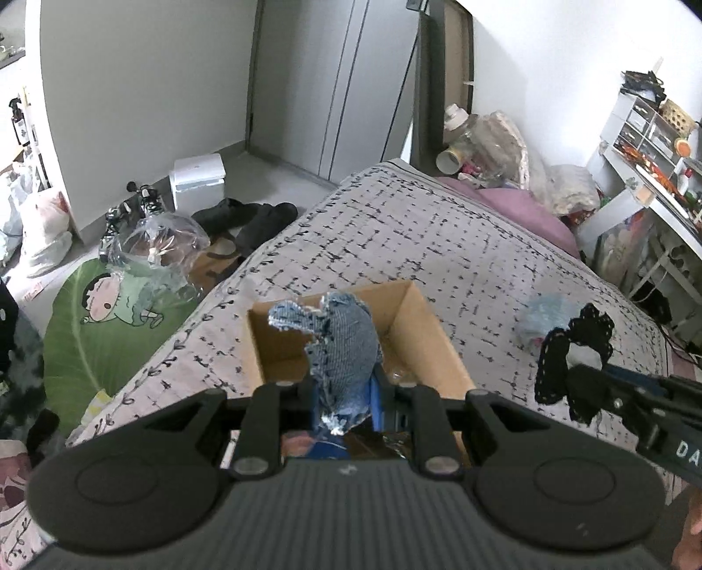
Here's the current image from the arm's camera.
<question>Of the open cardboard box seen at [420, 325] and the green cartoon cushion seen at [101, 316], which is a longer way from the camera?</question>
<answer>The green cartoon cushion.</answer>
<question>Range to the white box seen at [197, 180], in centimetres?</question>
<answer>104.5 cm.</answer>
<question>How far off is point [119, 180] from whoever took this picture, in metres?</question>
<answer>0.950 m.</answer>
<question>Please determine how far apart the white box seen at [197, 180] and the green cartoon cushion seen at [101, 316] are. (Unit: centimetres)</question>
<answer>58.3 cm.</answer>
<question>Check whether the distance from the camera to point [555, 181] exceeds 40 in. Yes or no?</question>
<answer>No.</answer>
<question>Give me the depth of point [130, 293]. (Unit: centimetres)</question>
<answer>83.4 cm.</answer>
